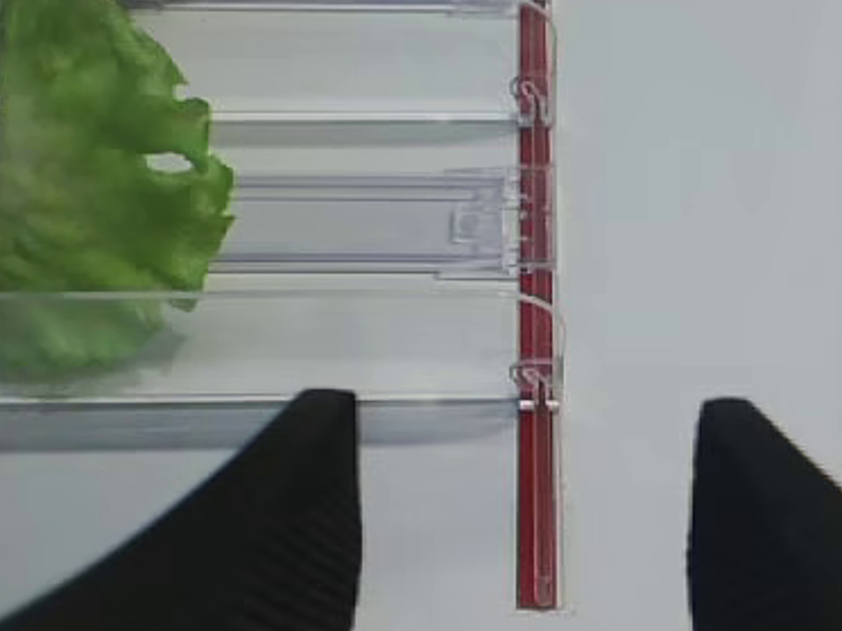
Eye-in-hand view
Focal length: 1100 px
<question>In image terms, is the lettuce at (84, 168) left of the end effector? Reply YES or NO.</question>
<answer>YES</answer>
<question>What's the fingertip-to-target distance if the target is the red strip at (535, 168), in cm?</question>
<answer>Around 24 centimeters to the red strip at (535, 168).</answer>
<question>From the tips of the fingers, how far forward along the approach axis is the lettuce at (84, 168), in cm?</question>
<answer>The lettuce at (84, 168) is 16 centimeters ahead.</answer>
